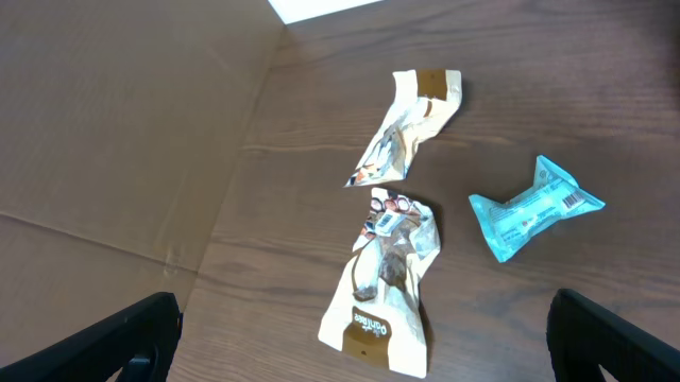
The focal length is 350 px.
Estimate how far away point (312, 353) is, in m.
0.471
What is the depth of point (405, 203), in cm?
46.6
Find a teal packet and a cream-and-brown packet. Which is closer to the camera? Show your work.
Teal packet: pixel (554, 202), depth: about 37.7 cm
Cream-and-brown packet: pixel (428, 94), depth: about 49.5 cm
Comparison: 37.7 < 49.5
Closer: teal packet
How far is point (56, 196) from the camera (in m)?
0.439
